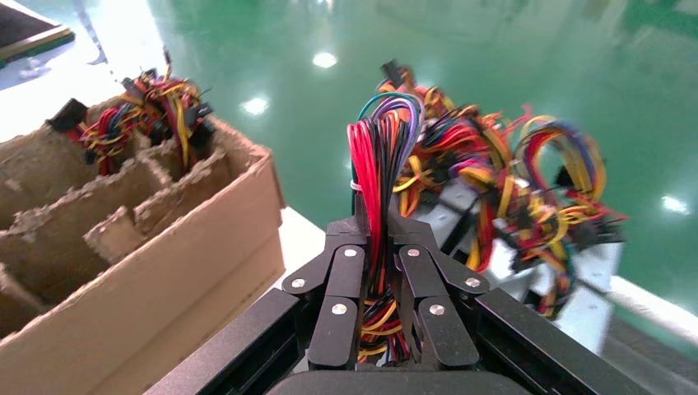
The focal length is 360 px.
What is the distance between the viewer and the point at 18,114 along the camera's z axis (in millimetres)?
890

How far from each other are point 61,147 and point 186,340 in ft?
1.015

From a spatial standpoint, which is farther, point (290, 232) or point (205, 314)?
point (290, 232)

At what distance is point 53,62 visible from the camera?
5.185 ft

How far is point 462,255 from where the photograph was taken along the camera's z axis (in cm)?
32.6

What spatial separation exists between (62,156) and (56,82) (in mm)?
717

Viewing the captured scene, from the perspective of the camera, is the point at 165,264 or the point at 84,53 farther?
the point at 84,53

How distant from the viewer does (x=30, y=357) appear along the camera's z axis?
12.05 inches

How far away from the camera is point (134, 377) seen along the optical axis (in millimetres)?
438

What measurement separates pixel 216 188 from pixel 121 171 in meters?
0.119

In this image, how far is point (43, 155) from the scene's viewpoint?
1.527 feet

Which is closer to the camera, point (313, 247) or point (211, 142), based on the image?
point (211, 142)

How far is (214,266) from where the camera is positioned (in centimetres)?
45.1

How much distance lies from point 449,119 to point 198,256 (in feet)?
1.042

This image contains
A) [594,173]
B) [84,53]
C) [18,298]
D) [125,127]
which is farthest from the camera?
[84,53]

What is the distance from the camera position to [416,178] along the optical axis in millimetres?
300

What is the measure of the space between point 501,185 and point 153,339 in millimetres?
423

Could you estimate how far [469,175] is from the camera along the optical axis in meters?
0.249

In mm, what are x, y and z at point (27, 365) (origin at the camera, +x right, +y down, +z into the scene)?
(-279, 141, 307)

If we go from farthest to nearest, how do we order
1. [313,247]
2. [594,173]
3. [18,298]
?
[313,247] > [18,298] > [594,173]

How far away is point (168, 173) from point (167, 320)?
8.13 inches

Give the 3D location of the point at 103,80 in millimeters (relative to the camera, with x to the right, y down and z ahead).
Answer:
(-715, -350, 1024)

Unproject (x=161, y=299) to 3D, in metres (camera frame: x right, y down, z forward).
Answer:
(-0.213, 0.110, 0.400)
